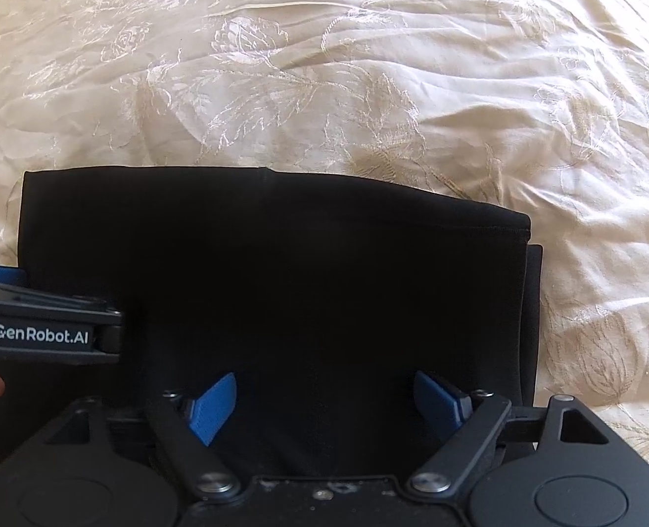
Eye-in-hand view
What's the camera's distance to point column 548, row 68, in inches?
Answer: 7.5
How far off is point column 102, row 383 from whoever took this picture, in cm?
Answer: 14.5
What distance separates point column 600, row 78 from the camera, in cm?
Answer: 18.8
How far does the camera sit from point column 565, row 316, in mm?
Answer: 146
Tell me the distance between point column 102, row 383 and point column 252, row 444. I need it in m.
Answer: 0.080
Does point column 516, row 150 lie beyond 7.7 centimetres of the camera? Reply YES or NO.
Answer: YES
